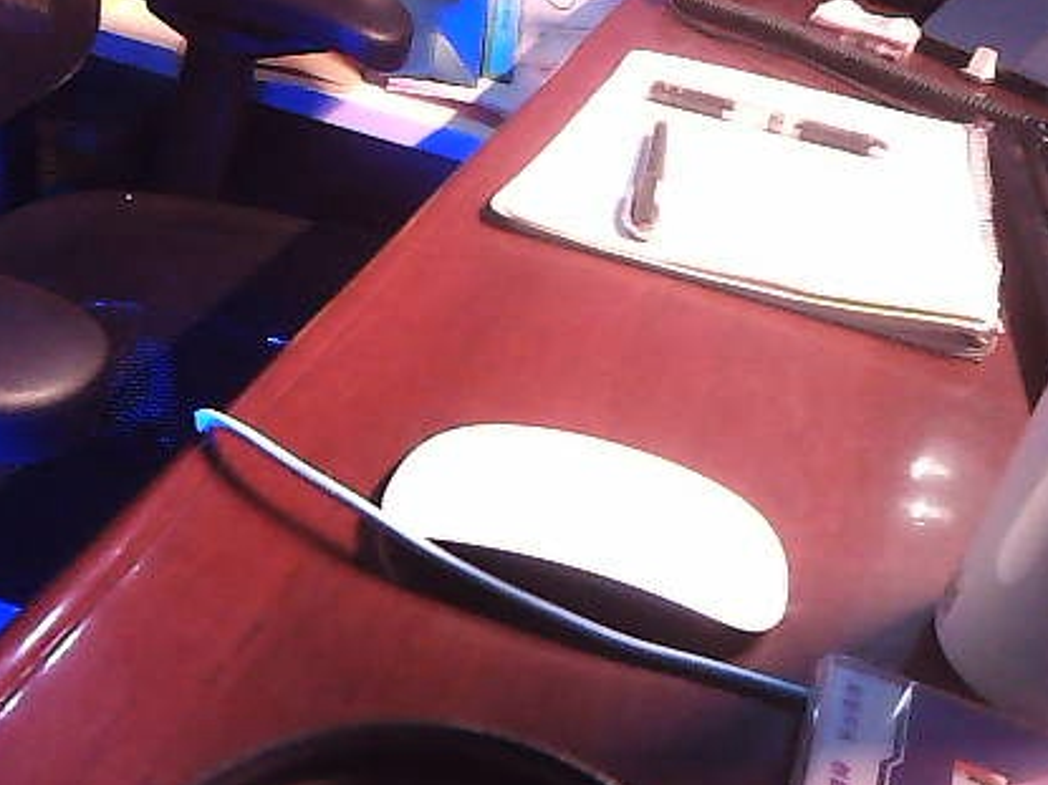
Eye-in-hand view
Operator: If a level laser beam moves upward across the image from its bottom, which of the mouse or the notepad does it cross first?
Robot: The mouse.
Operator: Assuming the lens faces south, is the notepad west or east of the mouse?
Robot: West.
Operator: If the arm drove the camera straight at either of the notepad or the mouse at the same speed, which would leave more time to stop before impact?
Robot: The notepad.
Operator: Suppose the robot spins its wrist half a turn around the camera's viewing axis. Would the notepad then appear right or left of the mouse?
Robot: Left.
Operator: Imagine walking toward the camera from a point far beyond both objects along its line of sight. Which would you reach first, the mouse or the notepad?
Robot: The notepad.
